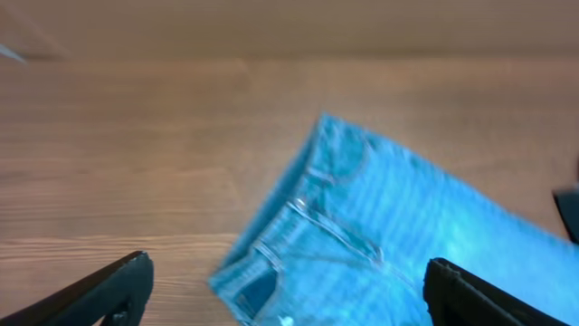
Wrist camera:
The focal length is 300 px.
<question>Lateral offset, tool tip to the denim located at [366, 212] (mm)? No need to be exact.</question>
<answer>right 135 millimetres</answer>
<question>How much approach distance remains between the fingertips and the denim located at [366, 212] (mm)? No need to be exact.</question>
<answer>359 millimetres</answer>
